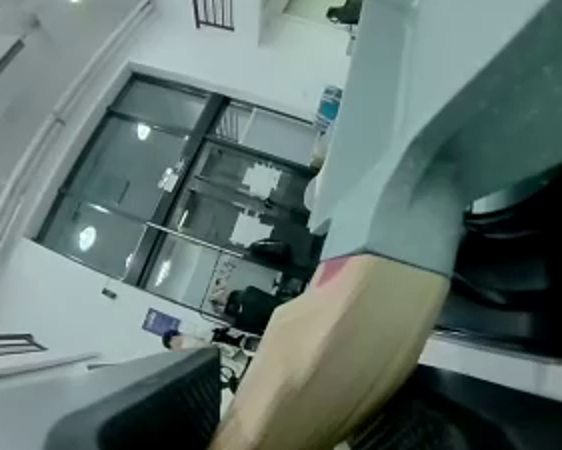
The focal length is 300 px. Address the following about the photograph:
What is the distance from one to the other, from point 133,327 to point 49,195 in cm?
258.4

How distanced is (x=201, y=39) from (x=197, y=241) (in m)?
3.885

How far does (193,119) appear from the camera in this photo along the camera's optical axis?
16.463 feet

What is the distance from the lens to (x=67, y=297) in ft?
12.315

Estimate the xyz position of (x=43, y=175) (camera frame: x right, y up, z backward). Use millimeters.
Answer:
(-3833, 748, -4091)

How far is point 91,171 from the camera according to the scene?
15.049 feet

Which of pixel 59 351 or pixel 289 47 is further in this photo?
pixel 289 47

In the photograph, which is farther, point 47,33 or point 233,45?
point 233,45

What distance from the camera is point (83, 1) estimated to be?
397.0cm

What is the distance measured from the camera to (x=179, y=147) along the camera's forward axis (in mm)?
4831

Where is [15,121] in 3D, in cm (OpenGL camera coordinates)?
(-425.6, 158.2, -372.8)

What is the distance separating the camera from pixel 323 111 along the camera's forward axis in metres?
3.739

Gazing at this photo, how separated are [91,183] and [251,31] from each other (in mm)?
3888

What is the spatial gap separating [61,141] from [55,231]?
4.882ft

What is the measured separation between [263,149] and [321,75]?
5.893 ft

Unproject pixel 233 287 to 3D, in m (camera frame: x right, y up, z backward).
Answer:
(-0.666, -0.864, -4.136)

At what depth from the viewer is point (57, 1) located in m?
3.537

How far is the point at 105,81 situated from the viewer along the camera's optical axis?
183.00 inches

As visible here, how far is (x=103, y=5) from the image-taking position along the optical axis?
4.330m

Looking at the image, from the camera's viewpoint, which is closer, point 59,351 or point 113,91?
point 59,351

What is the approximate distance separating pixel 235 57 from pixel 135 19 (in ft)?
7.091
